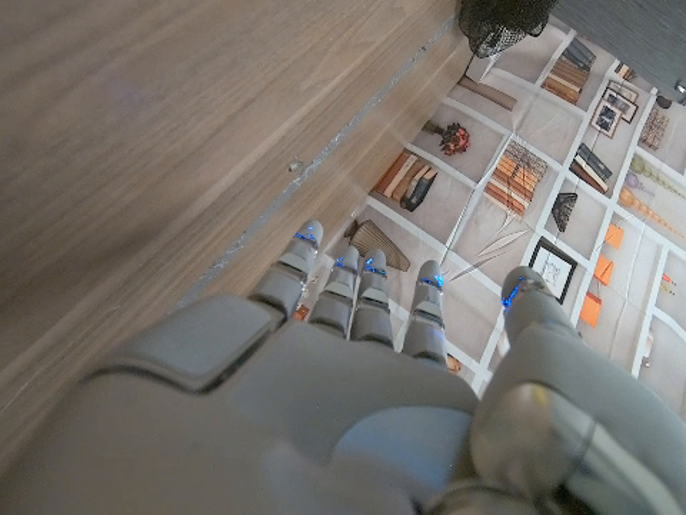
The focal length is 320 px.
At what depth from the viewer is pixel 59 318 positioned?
188mm

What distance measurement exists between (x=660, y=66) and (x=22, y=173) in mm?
2356

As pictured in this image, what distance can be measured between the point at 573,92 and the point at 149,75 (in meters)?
1.04

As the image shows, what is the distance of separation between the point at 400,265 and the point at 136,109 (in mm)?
491

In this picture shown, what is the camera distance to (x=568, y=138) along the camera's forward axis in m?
0.74

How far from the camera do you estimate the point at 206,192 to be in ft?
0.74

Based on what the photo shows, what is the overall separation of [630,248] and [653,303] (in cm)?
12.6

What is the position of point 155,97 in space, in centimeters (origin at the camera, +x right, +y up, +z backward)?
(-8.0, 6.5, -15.8)

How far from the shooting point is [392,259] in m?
0.60

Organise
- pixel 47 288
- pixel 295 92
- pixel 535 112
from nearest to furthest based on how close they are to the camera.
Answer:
1. pixel 47 288
2. pixel 295 92
3. pixel 535 112

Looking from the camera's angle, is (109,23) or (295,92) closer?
(109,23)

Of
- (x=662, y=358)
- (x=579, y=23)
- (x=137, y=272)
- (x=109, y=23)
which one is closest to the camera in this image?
(x=109, y=23)

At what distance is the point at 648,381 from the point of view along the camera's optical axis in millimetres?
554

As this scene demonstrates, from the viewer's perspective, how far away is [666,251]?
651 millimetres

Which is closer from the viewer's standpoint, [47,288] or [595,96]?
[47,288]

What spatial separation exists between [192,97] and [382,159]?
0.45 meters

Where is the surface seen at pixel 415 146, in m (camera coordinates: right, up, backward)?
(0.167, 0.230, -0.702)

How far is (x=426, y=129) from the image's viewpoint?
0.72 meters

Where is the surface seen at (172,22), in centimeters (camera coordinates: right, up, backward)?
(-6.6, 8.7, -14.4)

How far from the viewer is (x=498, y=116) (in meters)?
0.75

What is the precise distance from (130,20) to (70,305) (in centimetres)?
13.3

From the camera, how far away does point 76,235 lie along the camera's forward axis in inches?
6.59

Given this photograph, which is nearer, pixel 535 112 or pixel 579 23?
pixel 535 112
